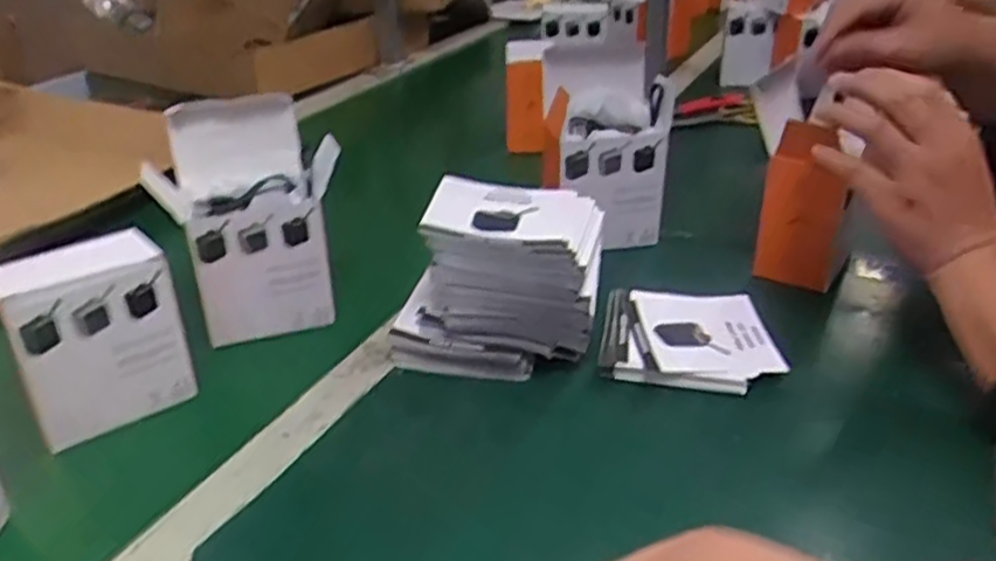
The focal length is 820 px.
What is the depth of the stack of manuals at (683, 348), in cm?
63.3
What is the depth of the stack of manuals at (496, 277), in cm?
62.8
